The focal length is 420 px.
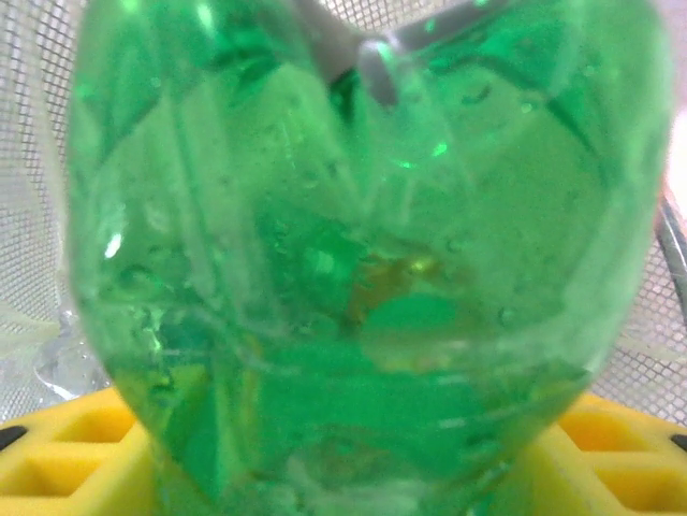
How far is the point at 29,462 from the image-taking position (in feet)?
0.19

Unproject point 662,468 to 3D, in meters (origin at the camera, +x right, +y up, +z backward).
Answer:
(0.043, -0.028, -0.056)

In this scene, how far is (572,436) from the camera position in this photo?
70 millimetres

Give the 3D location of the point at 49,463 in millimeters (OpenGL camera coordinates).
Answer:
(-41, -29, -59)

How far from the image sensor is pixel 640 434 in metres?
0.06

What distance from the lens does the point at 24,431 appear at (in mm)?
64

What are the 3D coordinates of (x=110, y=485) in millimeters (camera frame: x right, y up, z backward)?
(-29, -29, -53)

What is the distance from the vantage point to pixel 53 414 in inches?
2.72

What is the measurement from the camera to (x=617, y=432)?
0.213 feet

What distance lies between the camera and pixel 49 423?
6.6cm

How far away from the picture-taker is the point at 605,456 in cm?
5.8

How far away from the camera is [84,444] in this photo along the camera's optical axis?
0.06 meters
